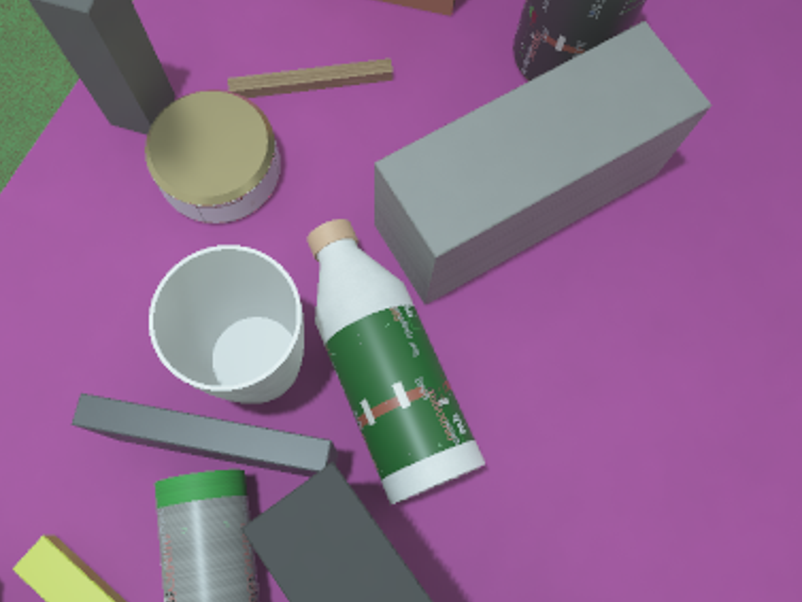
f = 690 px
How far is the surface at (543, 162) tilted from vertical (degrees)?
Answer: 90
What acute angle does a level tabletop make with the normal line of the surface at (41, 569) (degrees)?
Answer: 90
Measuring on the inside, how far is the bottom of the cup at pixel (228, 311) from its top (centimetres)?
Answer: 9
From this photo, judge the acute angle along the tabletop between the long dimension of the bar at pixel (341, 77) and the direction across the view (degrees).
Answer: 9
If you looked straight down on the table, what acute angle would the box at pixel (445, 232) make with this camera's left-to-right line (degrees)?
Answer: 31
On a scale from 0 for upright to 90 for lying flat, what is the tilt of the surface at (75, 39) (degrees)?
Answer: 0
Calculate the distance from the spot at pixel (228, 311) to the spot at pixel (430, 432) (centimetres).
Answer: 15
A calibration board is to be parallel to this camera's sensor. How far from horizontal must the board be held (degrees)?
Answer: 19
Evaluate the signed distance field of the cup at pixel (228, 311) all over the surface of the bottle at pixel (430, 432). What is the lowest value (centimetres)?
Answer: 1
